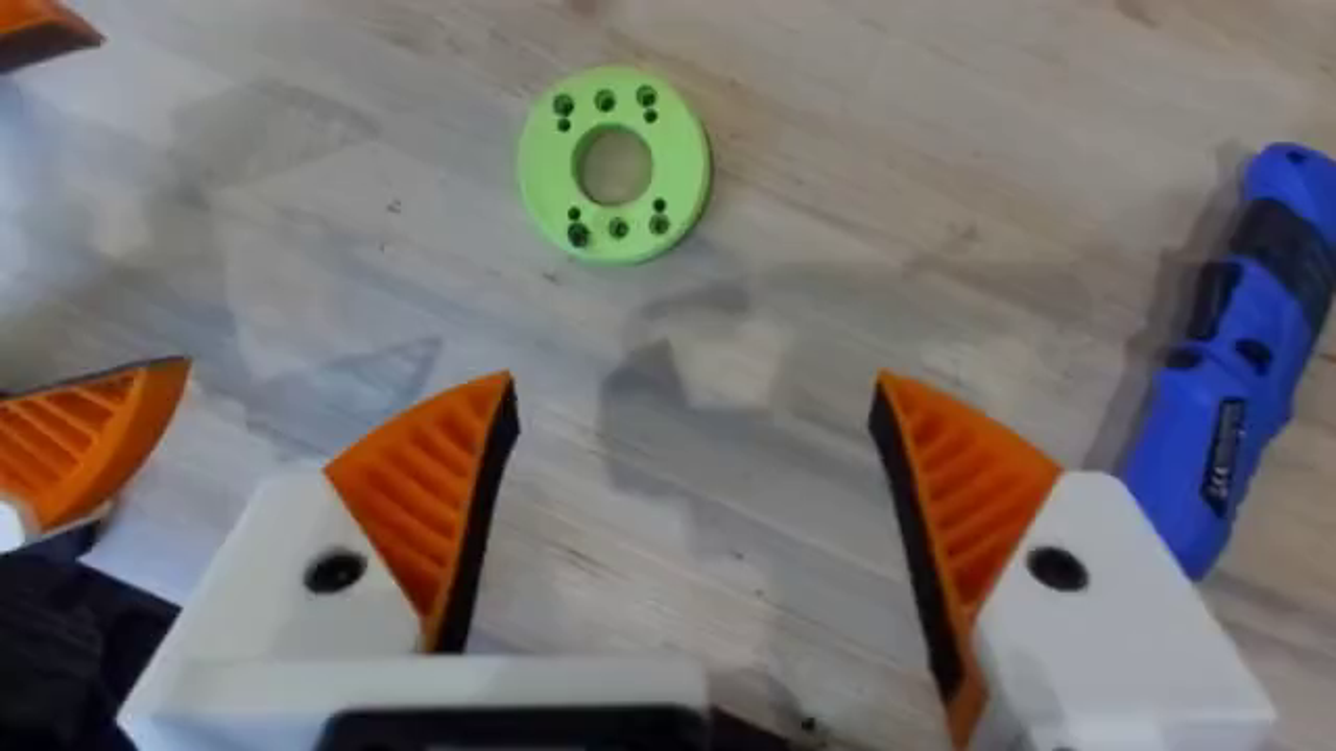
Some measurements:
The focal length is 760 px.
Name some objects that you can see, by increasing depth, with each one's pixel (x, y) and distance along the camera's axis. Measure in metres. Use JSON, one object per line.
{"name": "blue electric screwdriver", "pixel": [1257, 316], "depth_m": 0.324}
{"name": "green plastic ring", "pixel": [577, 109], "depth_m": 0.349}

